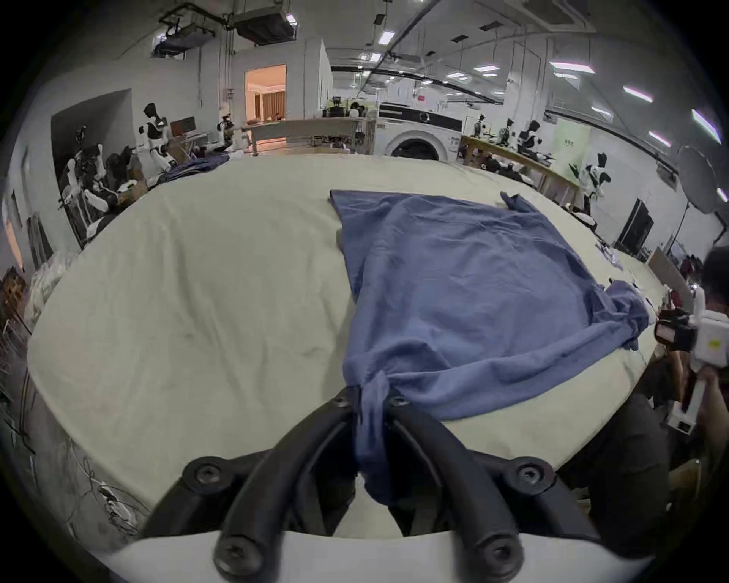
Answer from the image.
Next: depth of pixel 231,183 minus depth of pixel 222,364. Measure in centimeters.
Around 32.6 cm deeper.

What is the direct line distance between pixel 396,215 and pixel 451,314? Measure in centimeters.
That's roughly 18.5 cm.

Work out how far pixel 396,215 is from the camera's viewpoint. Measure in centimeters.
Its depth is about 31.7 cm.

camera to pixel 429,276 distance pls
Measure in centimeters.
Depth: 24.0 cm.

Is pixel 215,188 nearer to the camera than pixel 451,314, or the other way round?
It looks like pixel 451,314 is nearer.

depth of pixel 400,134
Measure in centimeters.
Close to 112.3 cm.

What distance is there between pixel 215,188 and pixel 231,183? Measure in centimeters.
The distance is about 4.8 cm.

